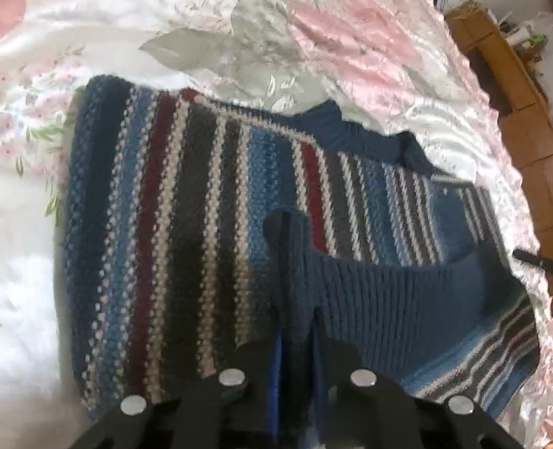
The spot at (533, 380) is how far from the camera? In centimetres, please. 39.5 cm
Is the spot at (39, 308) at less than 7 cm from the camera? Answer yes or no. No
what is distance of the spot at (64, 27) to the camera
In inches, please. 5.4 in
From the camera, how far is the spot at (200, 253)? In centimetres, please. 15.6 cm
